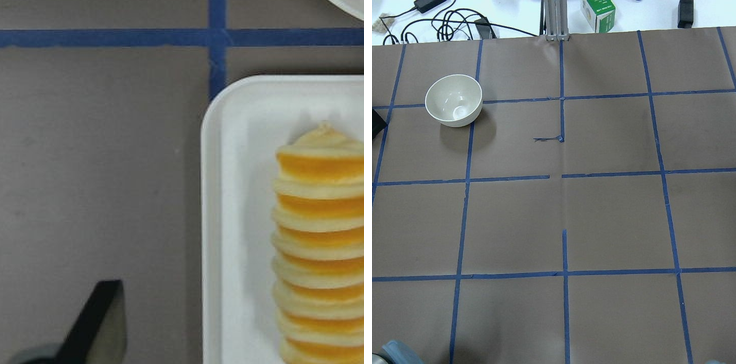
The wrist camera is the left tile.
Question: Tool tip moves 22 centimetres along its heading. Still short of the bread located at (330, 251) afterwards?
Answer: No.

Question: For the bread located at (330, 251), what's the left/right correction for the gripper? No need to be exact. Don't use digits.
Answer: Right four centimetres.

